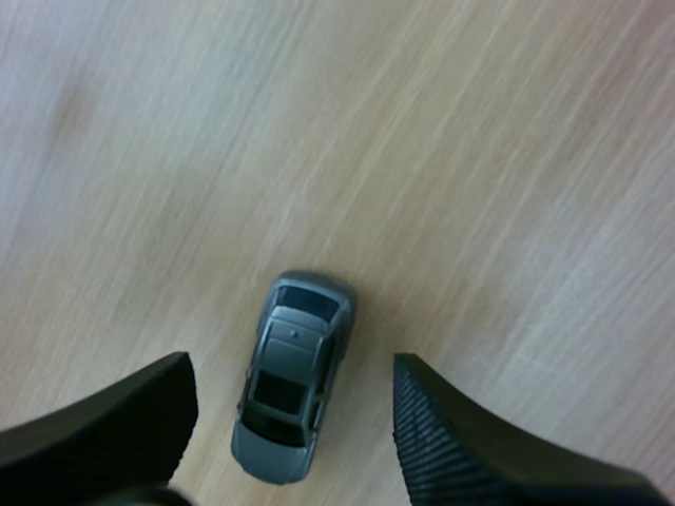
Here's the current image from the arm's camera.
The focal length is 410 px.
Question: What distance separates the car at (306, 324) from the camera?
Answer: 115 mm

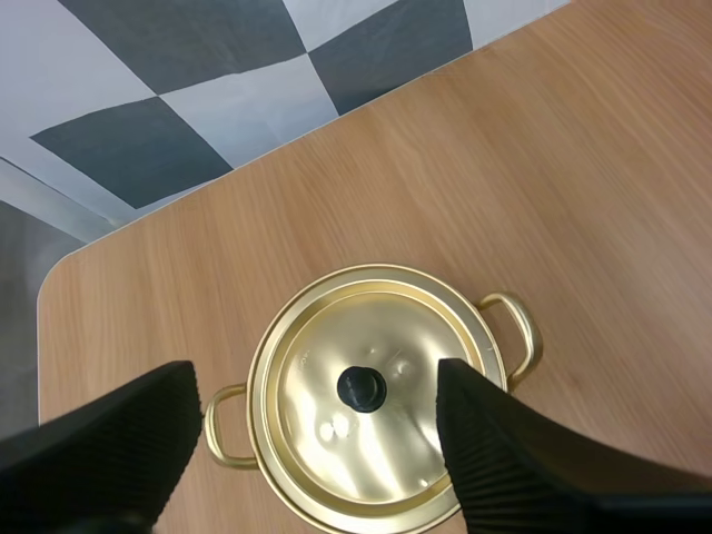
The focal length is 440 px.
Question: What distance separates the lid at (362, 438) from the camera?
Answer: 274 mm

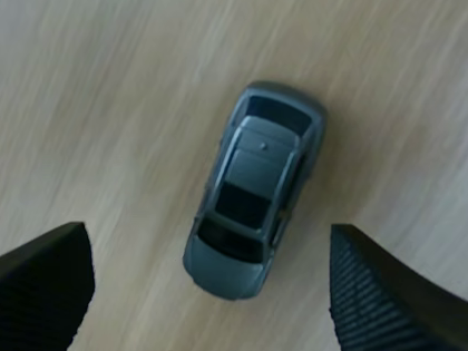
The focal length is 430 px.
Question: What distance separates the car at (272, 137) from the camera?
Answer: 115 mm

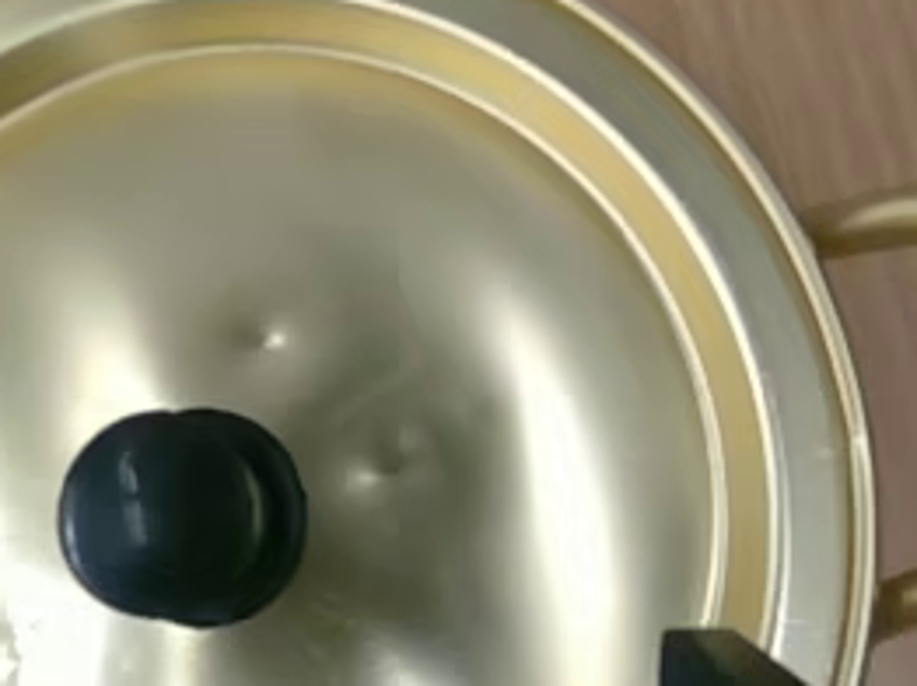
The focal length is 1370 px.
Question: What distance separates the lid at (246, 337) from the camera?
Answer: 191 mm

